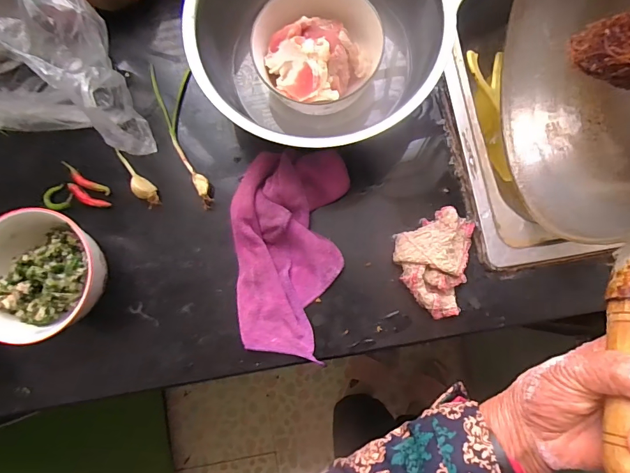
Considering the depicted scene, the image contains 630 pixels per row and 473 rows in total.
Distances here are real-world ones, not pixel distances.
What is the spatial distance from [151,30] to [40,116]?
19.1cm

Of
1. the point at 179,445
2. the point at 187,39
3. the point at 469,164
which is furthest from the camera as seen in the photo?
the point at 179,445

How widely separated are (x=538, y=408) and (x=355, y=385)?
38.39 inches

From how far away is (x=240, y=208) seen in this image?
418 mm

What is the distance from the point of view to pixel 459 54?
475 mm

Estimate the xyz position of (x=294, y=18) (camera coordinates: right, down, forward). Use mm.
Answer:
(-22, -239, 426)

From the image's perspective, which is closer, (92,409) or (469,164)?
(469,164)

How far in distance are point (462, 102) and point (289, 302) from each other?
310mm

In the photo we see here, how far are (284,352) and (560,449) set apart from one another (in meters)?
0.256

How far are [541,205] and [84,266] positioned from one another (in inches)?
19.16

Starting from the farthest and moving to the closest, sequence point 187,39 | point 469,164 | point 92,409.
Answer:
point 92,409, point 469,164, point 187,39

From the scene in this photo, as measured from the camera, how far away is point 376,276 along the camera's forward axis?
44.1 cm

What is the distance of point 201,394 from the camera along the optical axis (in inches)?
49.58

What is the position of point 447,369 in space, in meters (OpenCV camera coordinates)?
(0.392, 0.394, 1.139)

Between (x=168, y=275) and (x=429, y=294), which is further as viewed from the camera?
(x=168, y=275)

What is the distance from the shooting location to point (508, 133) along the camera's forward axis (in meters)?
0.481

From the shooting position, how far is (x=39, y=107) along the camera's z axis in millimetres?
459

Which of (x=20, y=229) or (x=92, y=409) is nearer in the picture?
(x=20, y=229)

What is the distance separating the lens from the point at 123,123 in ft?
1.570

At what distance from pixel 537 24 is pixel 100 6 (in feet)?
1.720

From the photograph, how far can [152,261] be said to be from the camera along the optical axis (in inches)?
17.79

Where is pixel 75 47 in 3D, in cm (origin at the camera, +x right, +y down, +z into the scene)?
(-24.8, -19.5, 40.7)

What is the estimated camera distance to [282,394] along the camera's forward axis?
1.218 meters
